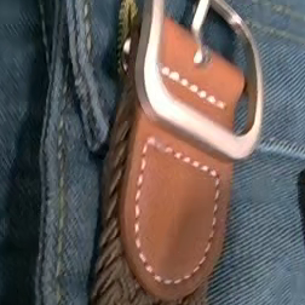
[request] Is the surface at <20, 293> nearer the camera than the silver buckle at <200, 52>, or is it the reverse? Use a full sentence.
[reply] The surface at <20, 293> and the silver buckle at <200, 52> differ in depth, and the closer of them is the surface at <20, 293>.
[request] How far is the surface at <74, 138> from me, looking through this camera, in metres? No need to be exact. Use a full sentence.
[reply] From the viewpoint of this photo, the surface at <74, 138> is 0.10 metres away.
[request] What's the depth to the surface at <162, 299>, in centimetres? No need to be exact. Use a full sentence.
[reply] Measured from the camera, the surface at <162, 299> is 10 centimetres away.
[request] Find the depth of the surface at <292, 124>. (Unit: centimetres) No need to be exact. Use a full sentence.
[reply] From the viewpoint of this photo, the surface at <292, 124> is 14 centimetres away.
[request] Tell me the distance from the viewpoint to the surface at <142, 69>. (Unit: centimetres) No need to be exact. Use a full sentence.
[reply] The z-distance from the camera to the surface at <142, 69> is 10 centimetres.
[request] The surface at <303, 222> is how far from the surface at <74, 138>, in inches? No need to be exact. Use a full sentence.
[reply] Measured point to point, the surface at <74, 138> and the surface at <303, 222> are 2 inches apart.
